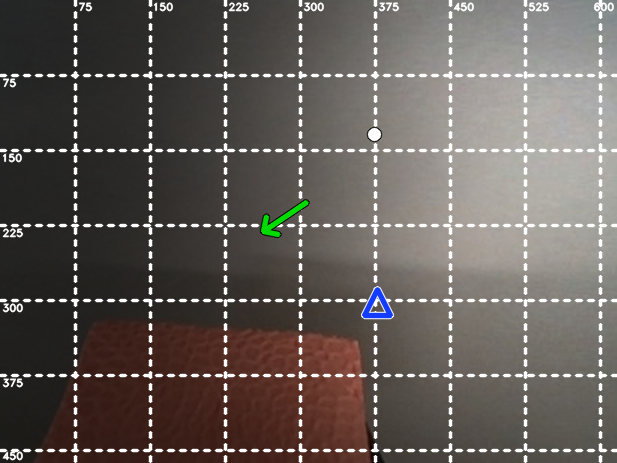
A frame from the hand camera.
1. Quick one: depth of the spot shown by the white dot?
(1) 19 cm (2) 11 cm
1
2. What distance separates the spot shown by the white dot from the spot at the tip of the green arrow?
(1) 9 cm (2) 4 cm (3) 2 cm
2
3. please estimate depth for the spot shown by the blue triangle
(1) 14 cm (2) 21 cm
2
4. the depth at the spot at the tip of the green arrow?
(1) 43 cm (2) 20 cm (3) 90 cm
2
